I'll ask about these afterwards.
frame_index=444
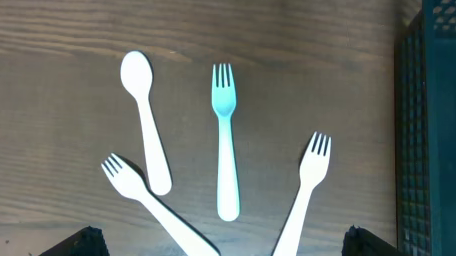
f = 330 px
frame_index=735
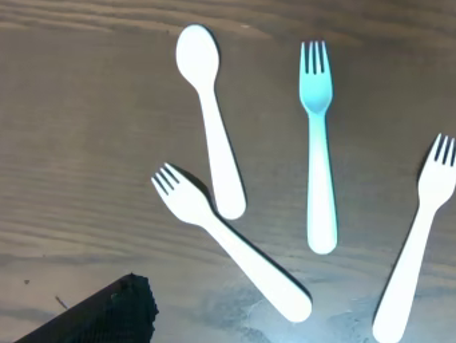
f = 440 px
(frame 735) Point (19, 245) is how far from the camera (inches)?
Somewhere near 15.3 inches.
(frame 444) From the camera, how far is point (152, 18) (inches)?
It's about 14.4 inches away.
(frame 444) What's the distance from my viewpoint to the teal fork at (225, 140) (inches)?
It's roughly 13.3 inches from the lens.
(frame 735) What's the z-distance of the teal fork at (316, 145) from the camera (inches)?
It's roughly 13.0 inches from the lens.
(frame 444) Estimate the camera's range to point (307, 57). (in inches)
It's 13.8 inches away.
